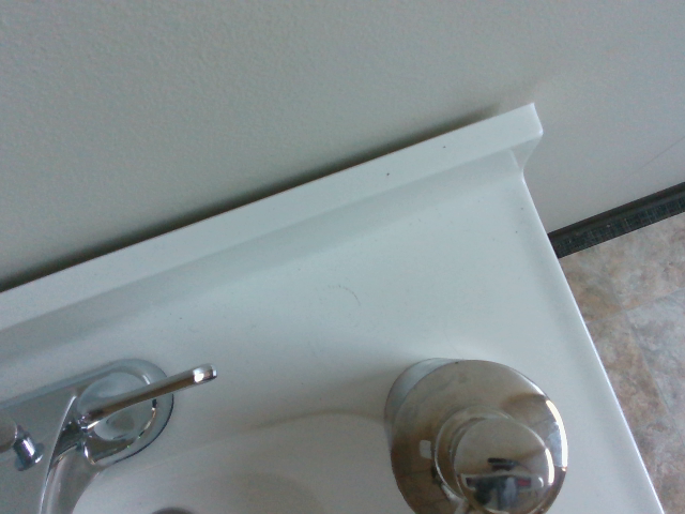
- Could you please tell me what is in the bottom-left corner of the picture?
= It is a chrome faucet with a lever handle.
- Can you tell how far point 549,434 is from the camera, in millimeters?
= 232
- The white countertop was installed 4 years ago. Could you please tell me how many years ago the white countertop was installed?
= 4 years ago.
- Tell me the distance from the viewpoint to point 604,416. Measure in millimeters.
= 367
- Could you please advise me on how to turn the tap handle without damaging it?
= Grip the lever and turn gently.
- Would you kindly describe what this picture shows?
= It shows a white sink countertop against a pale wall, with a chrome faucet, a shiny rounded metal object and some tiled-looking floor beside it.
